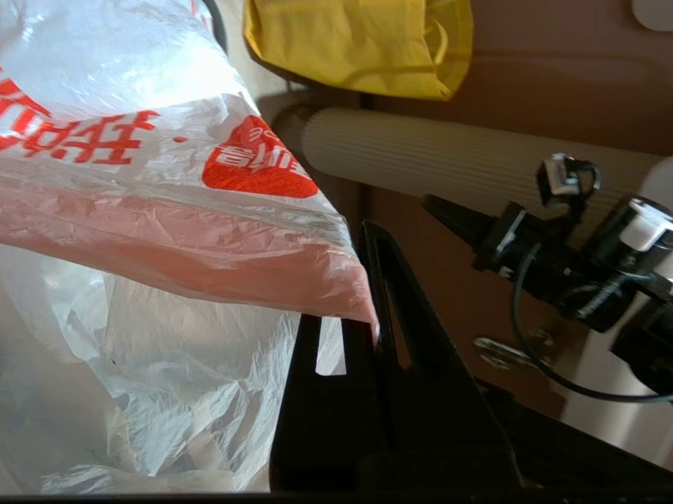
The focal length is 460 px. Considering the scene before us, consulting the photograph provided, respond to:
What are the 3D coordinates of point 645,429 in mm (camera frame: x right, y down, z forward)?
(392, 227, 597)

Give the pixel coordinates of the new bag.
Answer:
(96, 183)

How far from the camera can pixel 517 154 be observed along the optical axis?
2.265ft

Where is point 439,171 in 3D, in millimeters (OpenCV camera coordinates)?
(168, -134, 766)

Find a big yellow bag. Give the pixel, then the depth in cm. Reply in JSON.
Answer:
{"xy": [355, 42], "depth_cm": 74.1}

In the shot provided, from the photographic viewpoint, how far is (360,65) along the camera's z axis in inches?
30.48

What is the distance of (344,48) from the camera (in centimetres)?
75.8

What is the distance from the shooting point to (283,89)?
0.988 m

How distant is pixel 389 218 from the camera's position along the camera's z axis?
1334 mm

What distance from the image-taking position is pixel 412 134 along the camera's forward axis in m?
0.802

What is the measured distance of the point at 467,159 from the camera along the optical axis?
0.736 m

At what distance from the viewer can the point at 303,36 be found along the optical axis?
30.58 inches
